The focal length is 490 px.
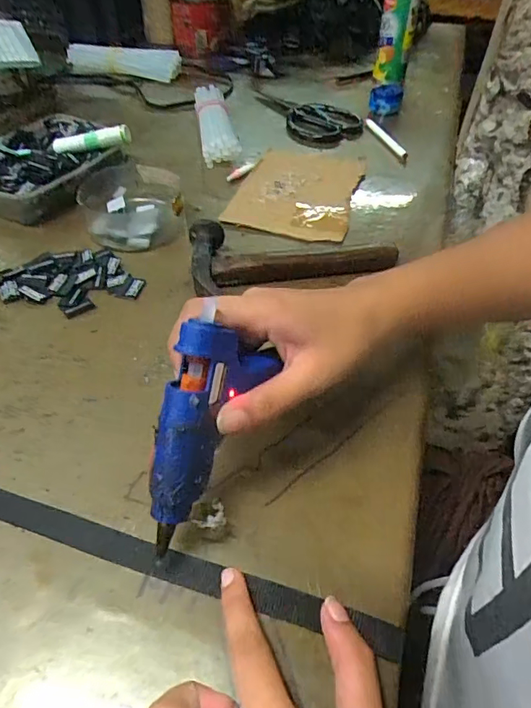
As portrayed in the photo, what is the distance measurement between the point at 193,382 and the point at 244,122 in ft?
1.797

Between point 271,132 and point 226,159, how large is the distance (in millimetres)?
112

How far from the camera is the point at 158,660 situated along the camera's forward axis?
9.41 inches

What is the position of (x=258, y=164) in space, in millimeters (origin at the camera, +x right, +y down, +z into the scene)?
(-8, -219, 564)

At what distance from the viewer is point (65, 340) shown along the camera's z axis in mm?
381

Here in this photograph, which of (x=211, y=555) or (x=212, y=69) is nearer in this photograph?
(x=211, y=555)

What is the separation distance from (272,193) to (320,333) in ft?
1.027

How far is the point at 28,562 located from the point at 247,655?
0.134m

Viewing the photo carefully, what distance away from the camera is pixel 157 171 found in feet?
1.672

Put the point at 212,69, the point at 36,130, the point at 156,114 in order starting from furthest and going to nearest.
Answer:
the point at 212,69 > the point at 156,114 > the point at 36,130

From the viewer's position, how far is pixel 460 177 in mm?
599

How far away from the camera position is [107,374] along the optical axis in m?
0.360

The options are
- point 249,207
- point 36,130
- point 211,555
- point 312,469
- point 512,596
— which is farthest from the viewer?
point 36,130

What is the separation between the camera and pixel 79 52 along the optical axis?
793mm

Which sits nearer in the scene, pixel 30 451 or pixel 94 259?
pixel 30 451

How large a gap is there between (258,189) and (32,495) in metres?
0.380

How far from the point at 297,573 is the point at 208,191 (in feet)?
1.374

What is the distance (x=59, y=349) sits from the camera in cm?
37.4

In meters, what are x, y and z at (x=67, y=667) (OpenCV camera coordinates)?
(-0.096, 0.152, 0.236)

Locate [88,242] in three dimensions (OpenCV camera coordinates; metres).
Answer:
(-0.172, -0.109, 0.476)

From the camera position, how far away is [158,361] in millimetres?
368

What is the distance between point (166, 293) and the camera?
1.383ft

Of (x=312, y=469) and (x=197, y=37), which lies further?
(x=197, y=37)
